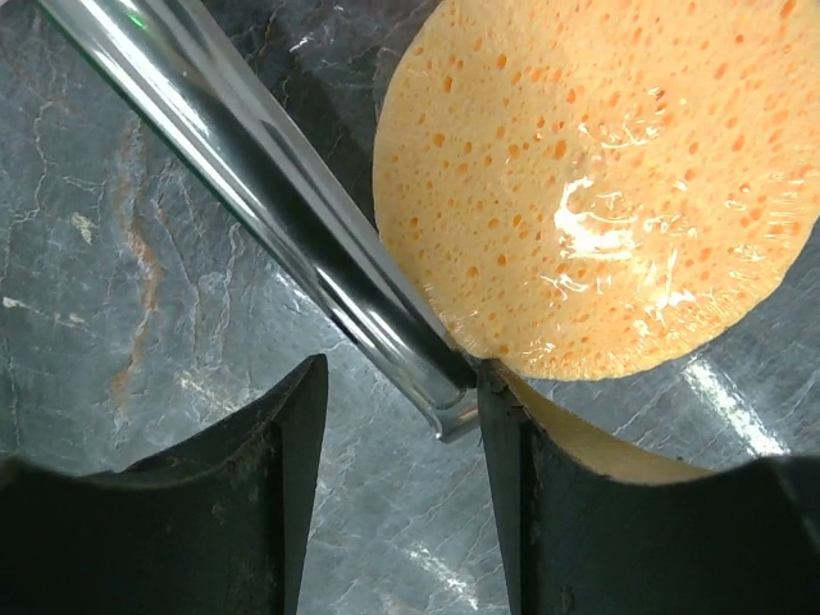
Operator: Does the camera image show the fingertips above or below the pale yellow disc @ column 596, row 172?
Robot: below
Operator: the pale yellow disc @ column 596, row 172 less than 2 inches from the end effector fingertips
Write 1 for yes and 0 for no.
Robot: 0
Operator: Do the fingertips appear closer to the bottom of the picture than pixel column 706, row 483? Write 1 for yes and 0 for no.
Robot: 0
